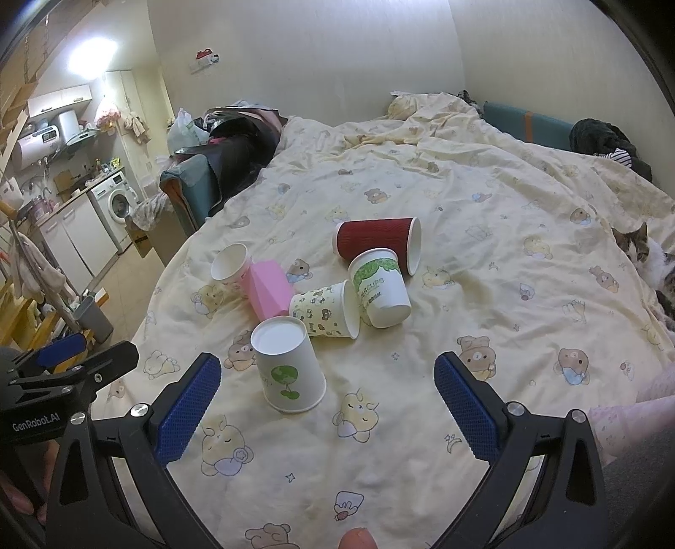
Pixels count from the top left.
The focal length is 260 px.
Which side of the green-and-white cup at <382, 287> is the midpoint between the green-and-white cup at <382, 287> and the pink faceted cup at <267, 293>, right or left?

left

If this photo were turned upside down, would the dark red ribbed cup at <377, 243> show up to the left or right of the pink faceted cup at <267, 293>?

left

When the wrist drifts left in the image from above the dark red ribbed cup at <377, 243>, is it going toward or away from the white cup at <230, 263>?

toward

